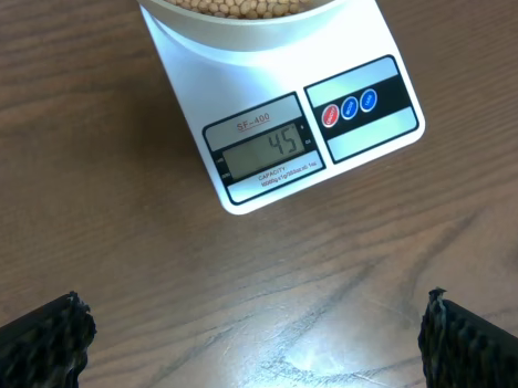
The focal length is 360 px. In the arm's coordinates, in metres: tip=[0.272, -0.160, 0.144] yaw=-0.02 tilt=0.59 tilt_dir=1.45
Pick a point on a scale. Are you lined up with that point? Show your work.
Scale: at (301, 108)
Going straight down, the gripper lands at: (240, 271)
Error right in the image ≈ 0.038 m
Error up in the image ≈ 0.107 m
Image right, in the arm's axes = (cos(yaw), sin(yaw)) = (cos(-0.02), sin(-0.02)) = (1.000, -0.020)
Image up, in the arm's axes = (-sin(yaw), cos(yaw)) = (0.020, 1.000)
Move = error right × image right + error up × image up = 0.038 × (1.000, -0.020) + 0.107 × (0.020, 1.000) = (0.040, 0.106) m
Goal = tip + move = (0.272, -0.160) + (0.040, 0.106) = (0.312, -0.054) m
Distance to move = √(0.040² + 0.106²) = 0.113 m
Lined up (within 0.02 m)? 0.113 ≥ 0.02, so no
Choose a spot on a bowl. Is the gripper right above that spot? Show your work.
Bowl: at (227, 33)
Going straight down, the gripper lands at: (240, 271)
Error right in the image ≈ -0.010 m
Error up in the image ≈ 0.116 m
Image right, in the arm's axes = (cos(yaw), sin(yaw)) = (cos(-0.02), sin(-0.02)) = (1.000, -0.020)
Image up, in the arm's axes = (-sin(yaw), cos(yaw)) = (0.020, 1.000)
Move = error right × image right + error up × image up = -0.010 × (1.000, -0.020) + 0.116 × (0.020, 1.000) = (-0.008, 0.116) m
Goal = tip + move = (0.272, -0.160) + (-0.008, 0.116) = (0.264, -0.044) m
Distance to move = √((-0.008)² + 0.116²) = 0.116 m
Lined up (within 0.02 m)? 0.116 ≥ 0.02, so no
